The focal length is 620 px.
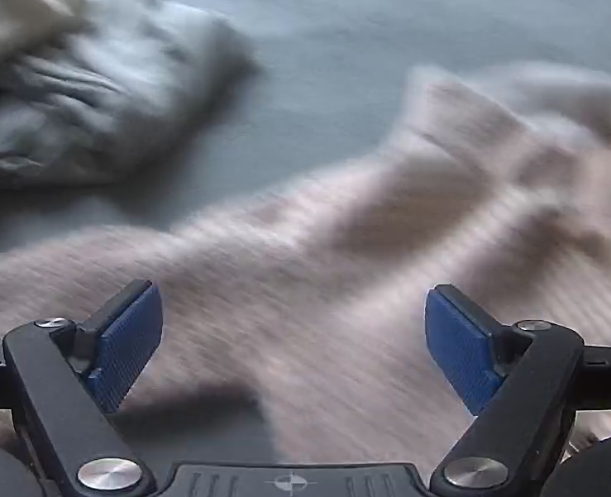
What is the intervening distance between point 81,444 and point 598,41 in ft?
2.742

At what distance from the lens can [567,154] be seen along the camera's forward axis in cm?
52.0

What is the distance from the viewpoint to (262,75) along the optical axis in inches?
24.25

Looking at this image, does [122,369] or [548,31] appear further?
[548,31]

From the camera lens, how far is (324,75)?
0.622m

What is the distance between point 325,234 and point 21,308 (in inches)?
7.99

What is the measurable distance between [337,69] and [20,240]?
368 millimetres

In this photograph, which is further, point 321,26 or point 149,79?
point 321,26

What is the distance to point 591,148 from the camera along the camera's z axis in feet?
1.724

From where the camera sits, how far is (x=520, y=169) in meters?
0.502

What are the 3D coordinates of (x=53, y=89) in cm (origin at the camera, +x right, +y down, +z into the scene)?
(-22.4, -13.5, 50.4)

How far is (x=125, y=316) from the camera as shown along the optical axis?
0.380 ft

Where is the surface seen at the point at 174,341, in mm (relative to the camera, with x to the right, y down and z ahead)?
(-76, 56, 356)

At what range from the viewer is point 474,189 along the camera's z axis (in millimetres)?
480

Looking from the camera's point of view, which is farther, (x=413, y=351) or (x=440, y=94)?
(x=440, y=94)

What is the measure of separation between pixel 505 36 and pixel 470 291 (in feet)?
1.463

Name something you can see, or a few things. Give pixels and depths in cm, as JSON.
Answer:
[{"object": "grey bed", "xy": [374, 18], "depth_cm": 72.8}]

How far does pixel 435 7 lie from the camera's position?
2.519 feet
